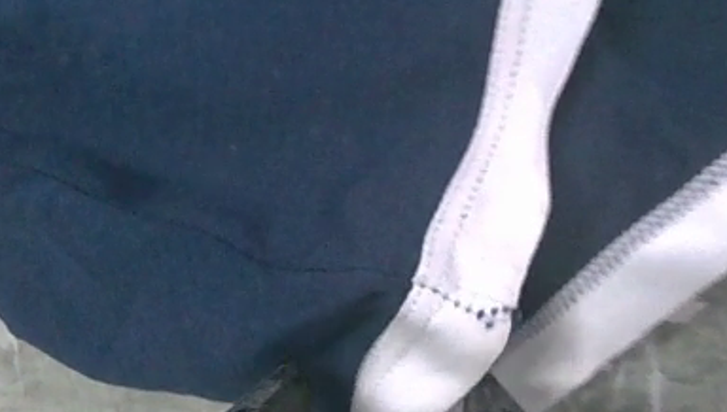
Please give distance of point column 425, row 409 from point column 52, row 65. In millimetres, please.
92
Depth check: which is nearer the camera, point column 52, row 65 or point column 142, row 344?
point column 142, row 344
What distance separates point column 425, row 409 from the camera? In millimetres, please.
131
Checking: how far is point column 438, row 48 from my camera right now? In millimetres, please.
138
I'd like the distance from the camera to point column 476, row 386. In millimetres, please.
127
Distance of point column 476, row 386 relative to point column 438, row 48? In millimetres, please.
56
